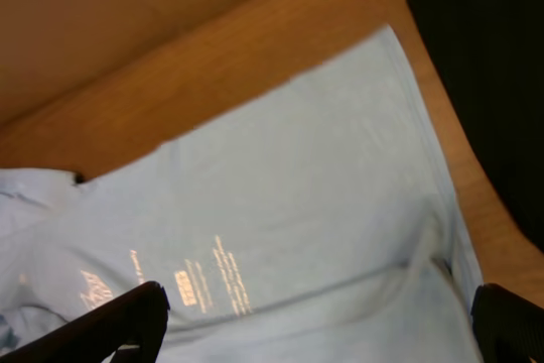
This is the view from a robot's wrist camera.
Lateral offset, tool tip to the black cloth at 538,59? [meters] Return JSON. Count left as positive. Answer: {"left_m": -0.198}
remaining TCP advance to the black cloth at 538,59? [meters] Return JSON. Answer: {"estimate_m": 0.243}
